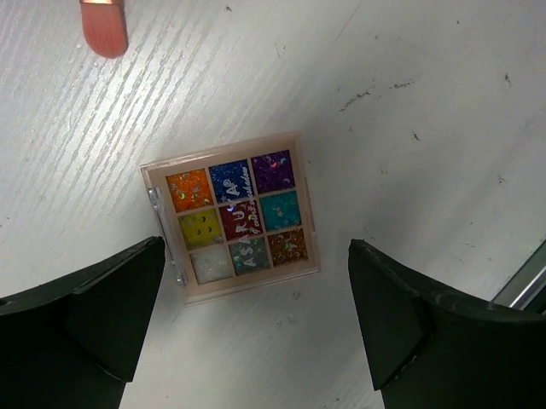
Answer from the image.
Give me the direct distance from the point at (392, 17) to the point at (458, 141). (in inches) 2.7 in.
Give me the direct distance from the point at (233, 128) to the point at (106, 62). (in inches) 2.3 in.
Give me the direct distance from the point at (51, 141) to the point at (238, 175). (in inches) 3.2 in.
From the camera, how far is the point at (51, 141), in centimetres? 14.3 cm.
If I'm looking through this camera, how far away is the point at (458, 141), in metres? 0.168 m.
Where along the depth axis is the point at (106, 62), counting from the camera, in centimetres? 13.7 cm.
